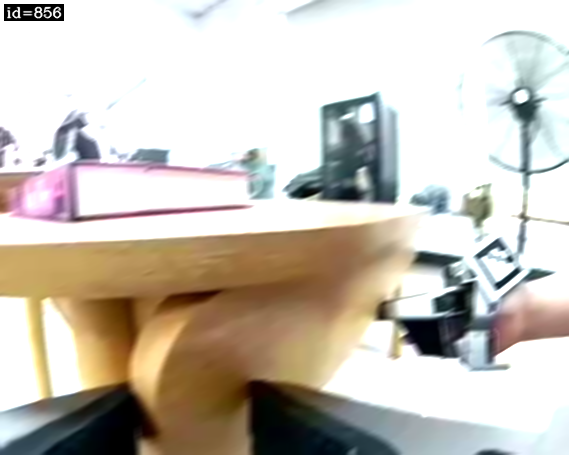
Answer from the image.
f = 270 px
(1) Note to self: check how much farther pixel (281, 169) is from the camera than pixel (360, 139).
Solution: 4.1 ft
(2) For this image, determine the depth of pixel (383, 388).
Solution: 2.2 ft
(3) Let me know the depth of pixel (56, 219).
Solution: 0.4 ft
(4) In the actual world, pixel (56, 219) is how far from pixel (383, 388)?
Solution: 2.7 ft
